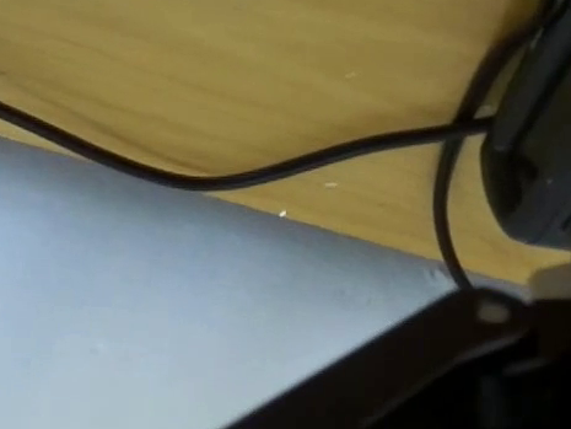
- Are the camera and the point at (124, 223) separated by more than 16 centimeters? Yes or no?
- Yes.
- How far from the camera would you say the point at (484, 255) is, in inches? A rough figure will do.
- 12 inches.
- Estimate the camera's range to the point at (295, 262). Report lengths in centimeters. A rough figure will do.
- 32 centimeters.
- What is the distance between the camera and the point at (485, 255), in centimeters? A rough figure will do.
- 29 centimeters.
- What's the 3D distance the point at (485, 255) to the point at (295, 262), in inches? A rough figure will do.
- 3 inches.
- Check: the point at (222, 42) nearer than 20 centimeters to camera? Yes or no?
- No.
